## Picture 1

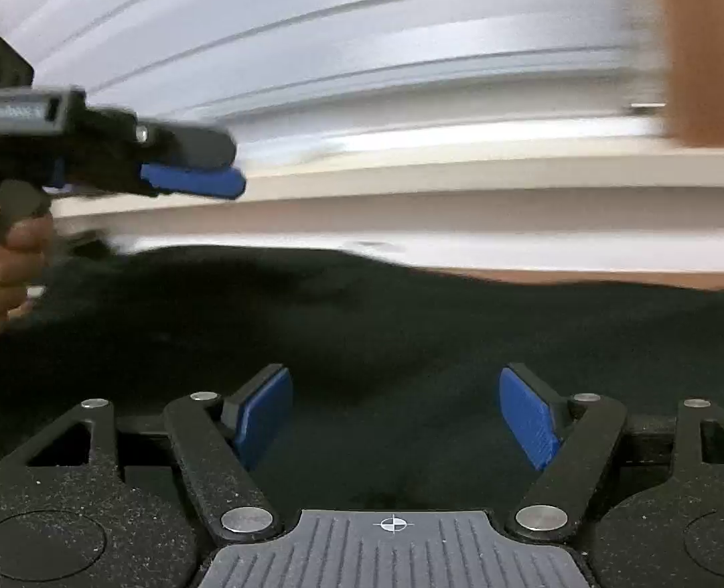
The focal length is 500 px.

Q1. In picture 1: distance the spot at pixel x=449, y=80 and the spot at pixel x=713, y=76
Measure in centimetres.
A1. The vector from the spot at pixel x=449, y=80 to the spot at pixel x=713, y=76 has a length of 25.2 cm.

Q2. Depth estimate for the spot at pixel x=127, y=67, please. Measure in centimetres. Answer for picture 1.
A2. Relative to the camera, the spot at pixel x=127, y=67 sits at a depth of 63.0 cm.

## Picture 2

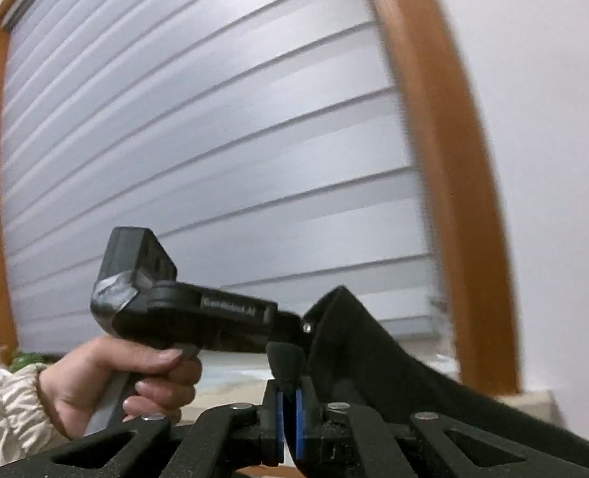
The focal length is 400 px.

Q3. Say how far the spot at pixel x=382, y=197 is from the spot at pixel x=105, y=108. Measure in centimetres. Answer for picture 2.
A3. The segment joining the spot at pixel x=382, y=197 and the spot at pixel x=105, y=108 has a length of 61.7 cm.

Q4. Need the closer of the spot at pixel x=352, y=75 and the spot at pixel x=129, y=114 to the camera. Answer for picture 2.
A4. Comparing the spot at pixel x=352, y=75 with the spot at pixel x=129, y=114, the nearer to the camera is the spot at pixel x=352, y=75.

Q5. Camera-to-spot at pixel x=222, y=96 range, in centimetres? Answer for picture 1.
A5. The distance from the camera to the spot at pixel x=222, y=96 is 56.9 cm.

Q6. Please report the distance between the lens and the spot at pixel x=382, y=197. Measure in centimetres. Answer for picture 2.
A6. Looking through the camera, the spot at pixel x=382, y=197 is about 49.4 cm away.

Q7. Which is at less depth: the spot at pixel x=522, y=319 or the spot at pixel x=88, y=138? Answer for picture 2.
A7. Checking the spot at pixel x=522, y=319 against the spot at pixel x=88, y=138, the one with less depth is the spot at pixel x=522, y=319.

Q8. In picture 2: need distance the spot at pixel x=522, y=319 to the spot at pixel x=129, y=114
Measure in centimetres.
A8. The Euclidean distance from the spot at pixel x=522, y=319 to the spot at pixel x=129, y=114 measures 73.7 cm.

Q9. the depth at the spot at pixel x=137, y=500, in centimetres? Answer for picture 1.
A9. The distance from the camera to the spot at pixel x=137, y=500 is 6.2 cm.

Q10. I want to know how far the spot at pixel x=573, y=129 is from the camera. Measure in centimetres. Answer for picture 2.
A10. The spot at pixel x=573, y=129 sits 32.9 cm from the camera.

